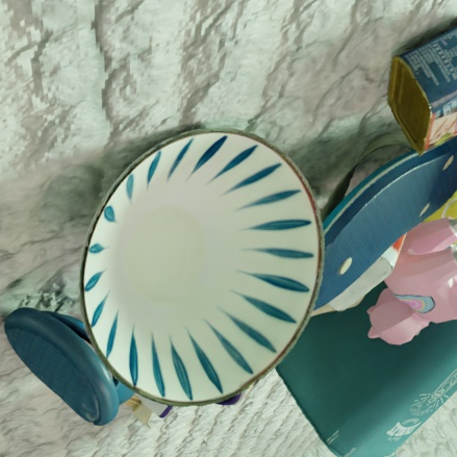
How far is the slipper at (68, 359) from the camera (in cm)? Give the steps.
Edge pixels: (11, 312), (116, 417)
Actual size across the view ≈ 11.1 cm
Size in pixels = √((116 − 11)² + (417 − 312)²) = 148 px
Focal length ≈ 960 px
Depth = focal length × actual size / size in pixels = 960 × 11.1 / 148 = 72.0 cm
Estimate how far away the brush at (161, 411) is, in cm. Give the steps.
Edge pixels: (125, 407), (365, 294)
Actual size across the view ≈ 26.3 cm
Size in pixels = √((365 − 125)² + (407 − 294)²) = 265 px
Depth = focal length × actual size / size in pixels = 960 × 26.3 / 265 = 95.3 cm
